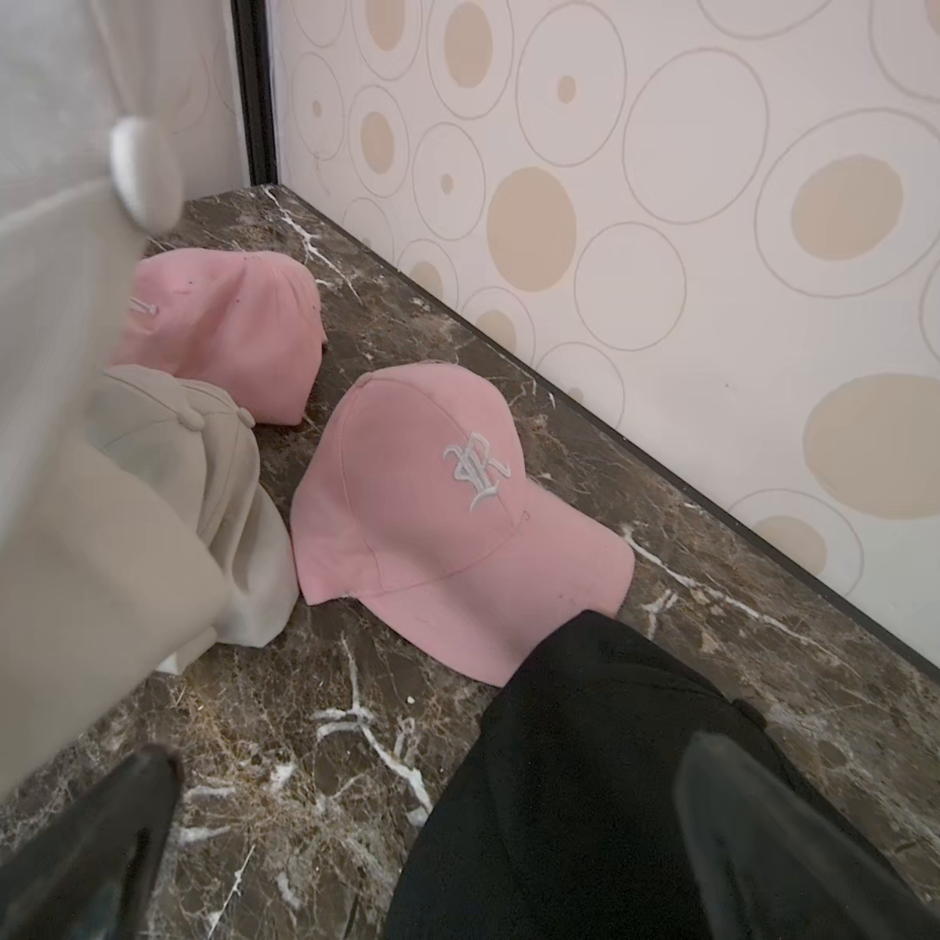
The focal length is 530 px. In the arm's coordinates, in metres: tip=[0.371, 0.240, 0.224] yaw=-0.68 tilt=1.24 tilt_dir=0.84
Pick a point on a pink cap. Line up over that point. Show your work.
Pink cap: at (428, 530)
Going straight down, the gripper lands at: (362, 917)
Offset right in the image ≈ 0.018 m
Offset up in the image ≈ 0.168 m
Image right, in the arm's axes = (cos(yaw), sin(yaw)) = (cos(-0.68), sin(-0.68)) = (0.778, -0.629)
Image up, in the arm's axes = (-sin(yaw), cos(yaw)) = (0.629, 0.778)
Move = offset right × image right + offset up × image up = 0.018 × (0.778, -0.629) + 0.168 × (0.629, 0.778) = (0.120, 0.119) m
New position = tip + move = (0.371, 0.240) + (0.120, 0.119) = (0.491, 0.359) m
Distance to move = √(0.120² + 0.119²) = 0.169 m
Already lined up (within 0.02 m)? 0.169 ≥ 0.02, so no
